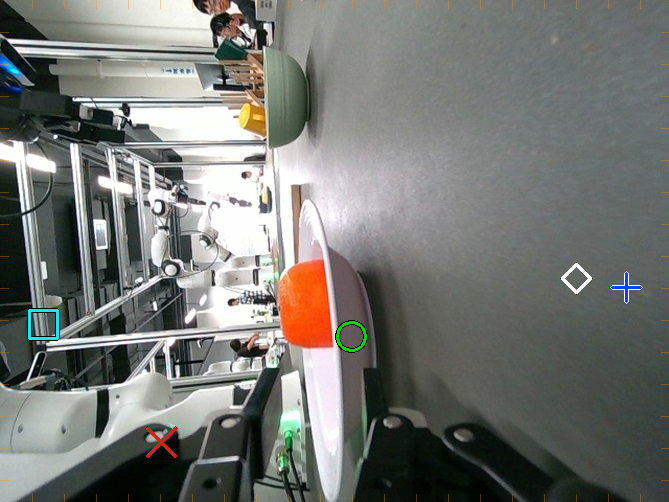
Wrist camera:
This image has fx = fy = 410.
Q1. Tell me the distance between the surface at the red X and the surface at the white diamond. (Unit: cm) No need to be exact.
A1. 11

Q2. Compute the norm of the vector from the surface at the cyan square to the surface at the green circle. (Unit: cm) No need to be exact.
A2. 231

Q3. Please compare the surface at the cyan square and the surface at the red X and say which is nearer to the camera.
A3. surface at the red X

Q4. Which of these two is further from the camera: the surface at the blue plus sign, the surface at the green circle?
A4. surface at the green circle

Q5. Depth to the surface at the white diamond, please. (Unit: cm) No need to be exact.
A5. 9

